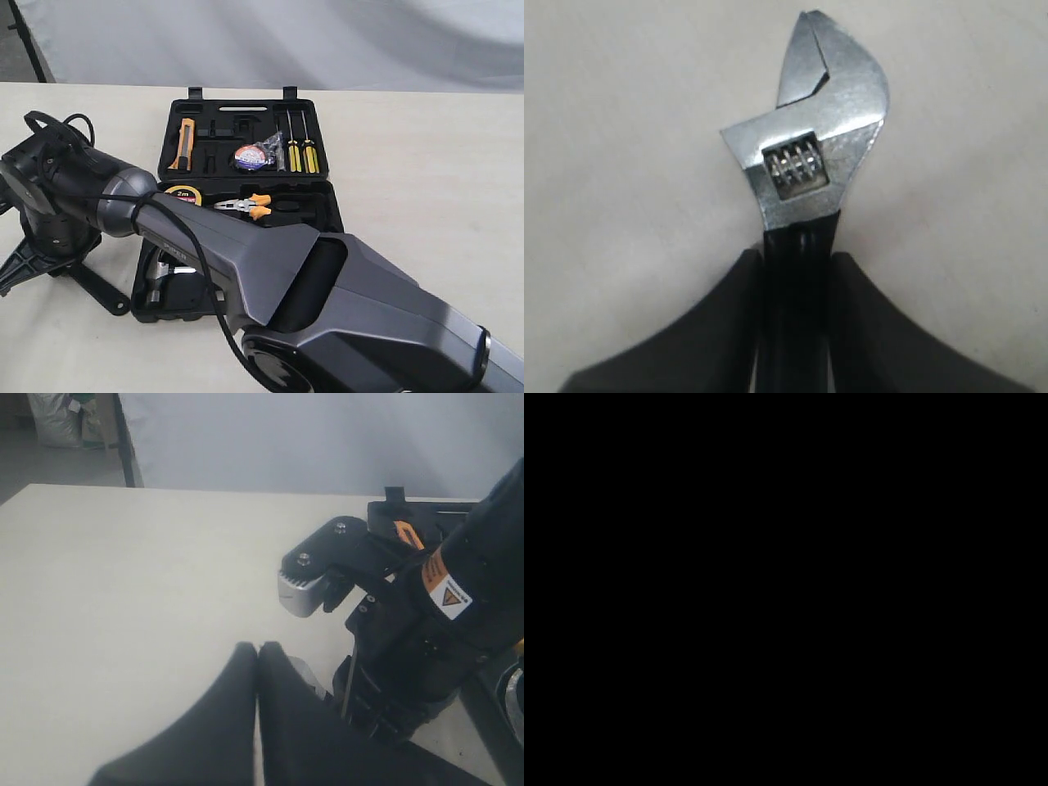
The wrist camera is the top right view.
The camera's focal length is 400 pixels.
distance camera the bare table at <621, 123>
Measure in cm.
Approximately 12.5 cm.
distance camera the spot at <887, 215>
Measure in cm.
Approximately 12.3 cm.
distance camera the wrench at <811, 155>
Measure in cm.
Approximately 12.1 cm.
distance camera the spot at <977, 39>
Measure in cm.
Approximately 12.2 cm.
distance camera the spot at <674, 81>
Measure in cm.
Approximately 12.4 cm.
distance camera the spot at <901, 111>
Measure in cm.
Approximately 12.3 cm.
